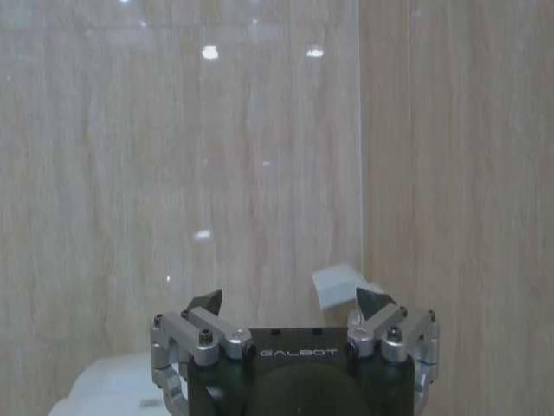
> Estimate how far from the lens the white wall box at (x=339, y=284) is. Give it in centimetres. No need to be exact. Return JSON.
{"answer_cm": 60}
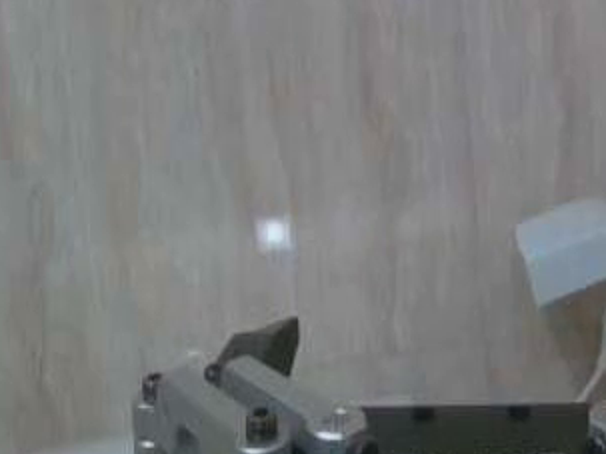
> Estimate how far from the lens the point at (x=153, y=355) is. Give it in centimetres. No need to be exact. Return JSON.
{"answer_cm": 78}
